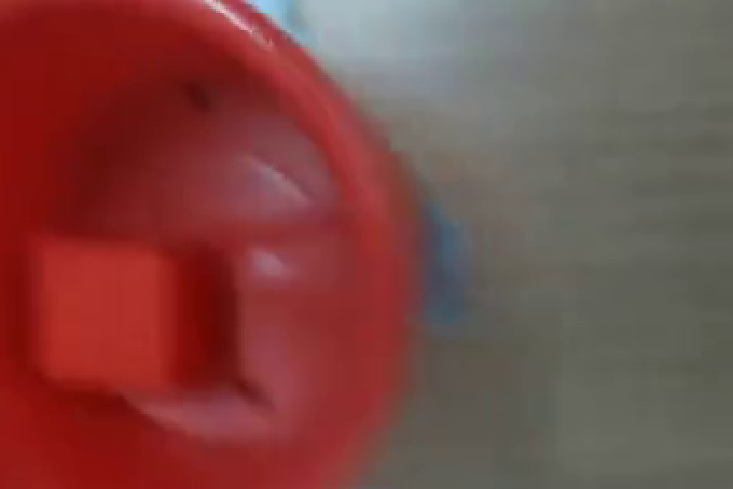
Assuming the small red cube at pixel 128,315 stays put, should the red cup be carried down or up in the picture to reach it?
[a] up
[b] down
[b] down
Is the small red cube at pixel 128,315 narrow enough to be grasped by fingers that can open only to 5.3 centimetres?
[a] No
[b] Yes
[b] Yes
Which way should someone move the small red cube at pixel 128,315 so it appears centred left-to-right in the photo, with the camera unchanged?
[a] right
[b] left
[a] right
